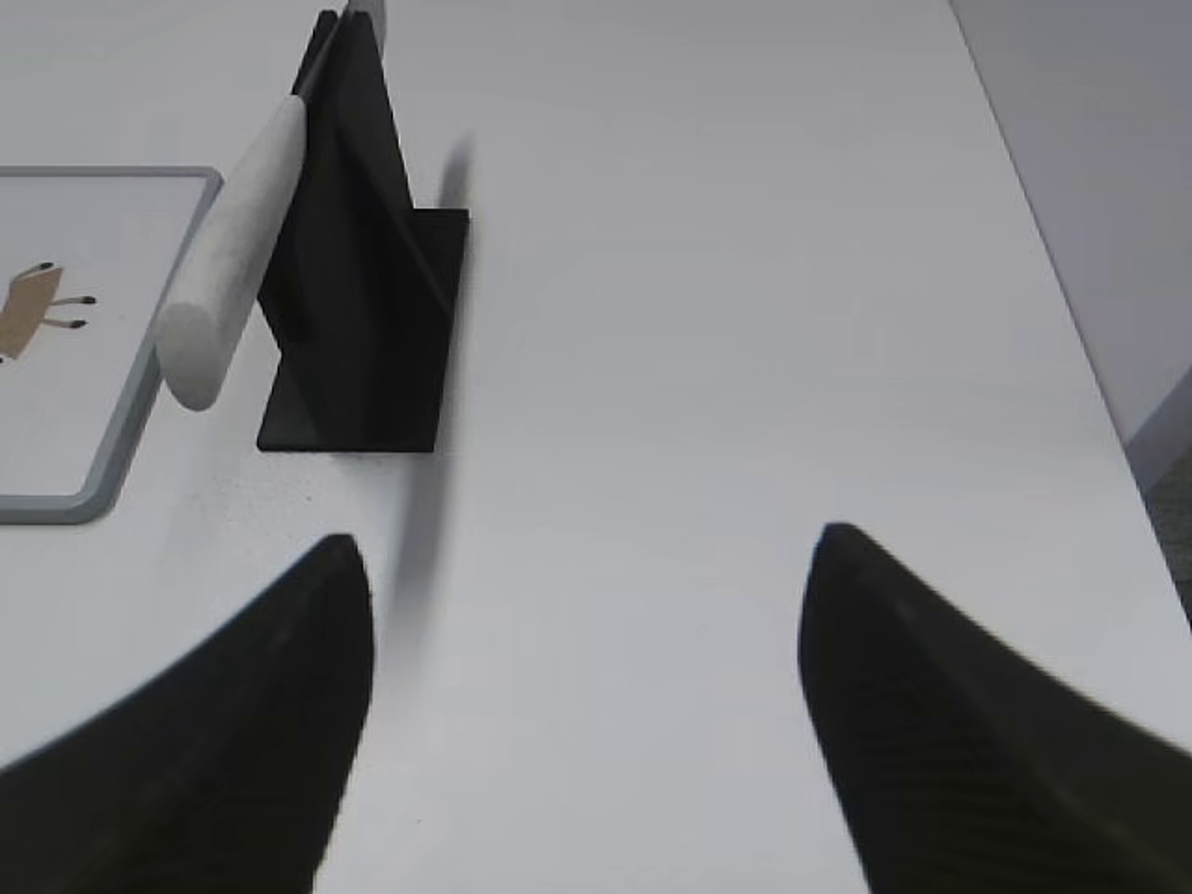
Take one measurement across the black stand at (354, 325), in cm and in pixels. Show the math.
True span ≈ 17.1 cm
Edge pixels: (336, 451), (388, 99)
Span in the image = sqrt((388 - 336)^2 + (451 - 99)^2) = 356 px
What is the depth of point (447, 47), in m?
0.580
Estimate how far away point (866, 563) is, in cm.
10.2
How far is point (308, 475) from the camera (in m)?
0.399
